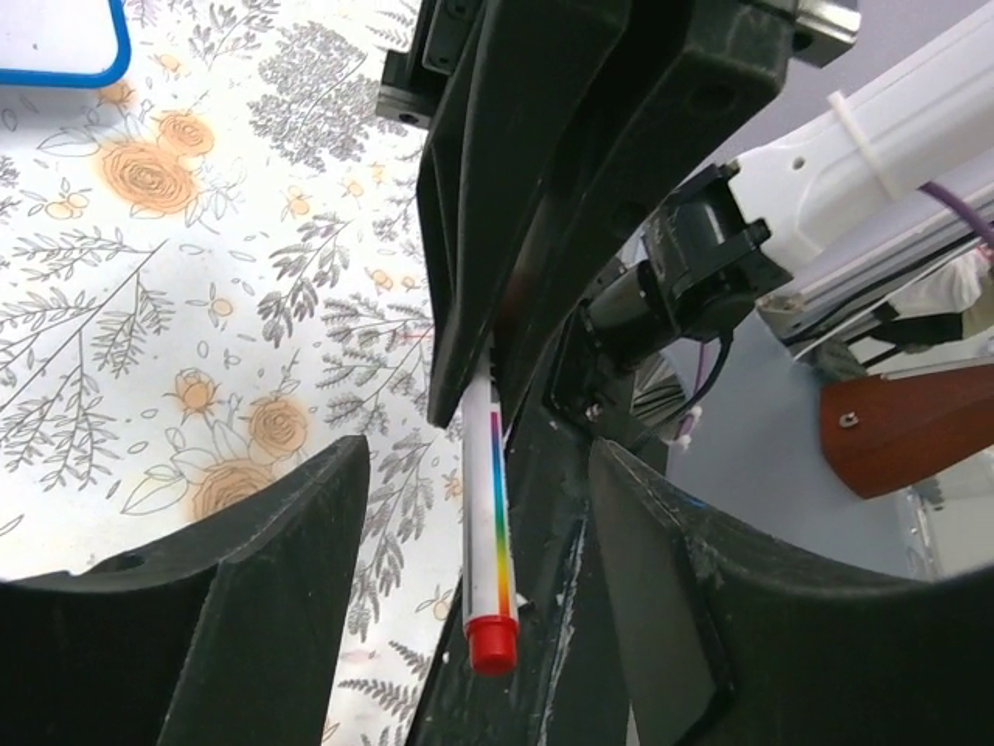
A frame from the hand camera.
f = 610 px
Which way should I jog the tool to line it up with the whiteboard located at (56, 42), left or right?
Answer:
Left.
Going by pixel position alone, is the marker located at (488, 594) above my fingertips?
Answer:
No.
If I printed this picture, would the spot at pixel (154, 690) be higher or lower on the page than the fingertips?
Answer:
Lower.
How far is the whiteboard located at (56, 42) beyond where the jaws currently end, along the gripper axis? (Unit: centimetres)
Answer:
About 19.4cm.
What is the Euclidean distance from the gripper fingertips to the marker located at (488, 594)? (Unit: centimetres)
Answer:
About 3.9cm.
